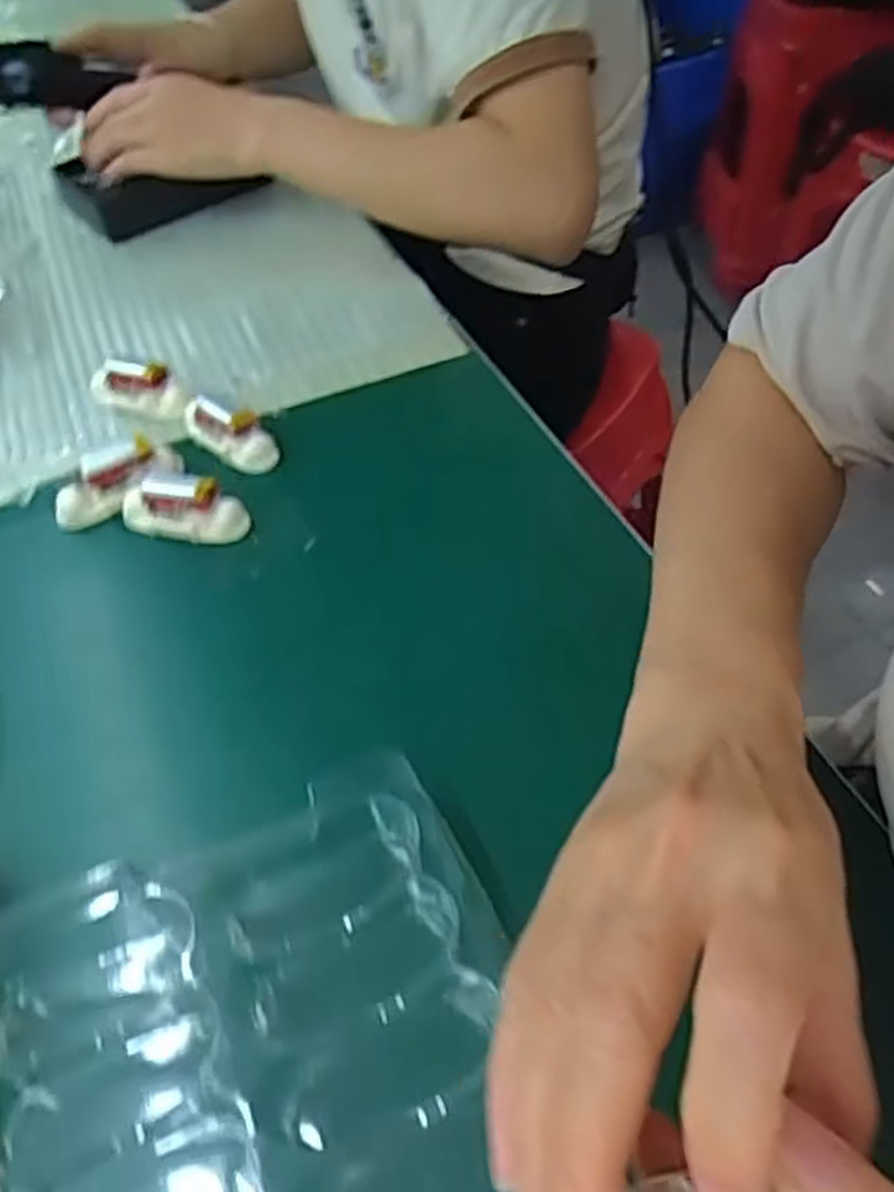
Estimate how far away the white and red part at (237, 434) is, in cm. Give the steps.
Opposite edges: (188, 401), (277, 465)
Real size: about 5.7 cm
Size in the image = sqrt((277 - 188)^2 + (465 - 401)^2) = 110 px
Focal length: about 910 px
Depth = focal length * real size / size in the image = 910 * 5.7 / 110 = 47.2 cm
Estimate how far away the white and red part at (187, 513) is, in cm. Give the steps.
Opposite edges: (122, 503), (252, 524)
Real size: about 6.3 cm
Size in the image = sqrt((252 - 122)^2 + (524 - 503)^2) = 132 px
Depth = focal length * real size / size in the image = 910 * 6.3 / 132 = 43.4 cm
